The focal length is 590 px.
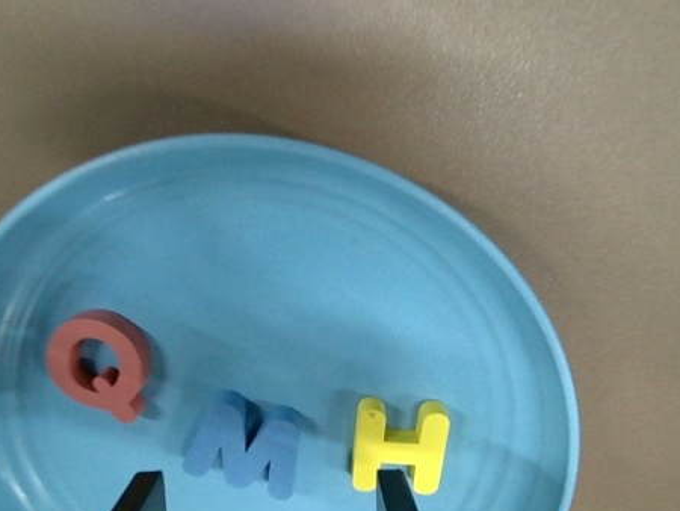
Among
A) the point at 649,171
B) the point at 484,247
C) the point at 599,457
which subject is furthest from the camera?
the point at 599,457

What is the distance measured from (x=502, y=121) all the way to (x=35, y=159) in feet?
0.452

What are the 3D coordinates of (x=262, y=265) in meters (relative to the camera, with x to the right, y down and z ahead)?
(-0.024, 0.003, 0.176)

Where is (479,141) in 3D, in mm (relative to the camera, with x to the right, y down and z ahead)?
(39, -32, 170)

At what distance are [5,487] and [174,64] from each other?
0.493ft

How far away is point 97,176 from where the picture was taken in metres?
0.151

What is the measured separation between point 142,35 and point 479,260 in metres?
0.112

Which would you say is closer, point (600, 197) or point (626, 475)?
point (600, 197)

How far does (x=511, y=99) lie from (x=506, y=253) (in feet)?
0.146

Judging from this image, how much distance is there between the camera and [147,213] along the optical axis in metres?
0.169

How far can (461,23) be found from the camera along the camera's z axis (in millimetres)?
161

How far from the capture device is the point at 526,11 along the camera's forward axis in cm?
16.0

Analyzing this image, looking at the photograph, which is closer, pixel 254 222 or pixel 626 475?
pixel 254 222

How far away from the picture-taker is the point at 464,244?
157 mm

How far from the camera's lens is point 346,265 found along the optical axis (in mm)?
175

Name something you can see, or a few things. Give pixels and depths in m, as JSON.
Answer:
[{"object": "blue plate", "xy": [275, 233], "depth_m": 0.173}]

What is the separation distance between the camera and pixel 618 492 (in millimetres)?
201

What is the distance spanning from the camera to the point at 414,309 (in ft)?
0.585
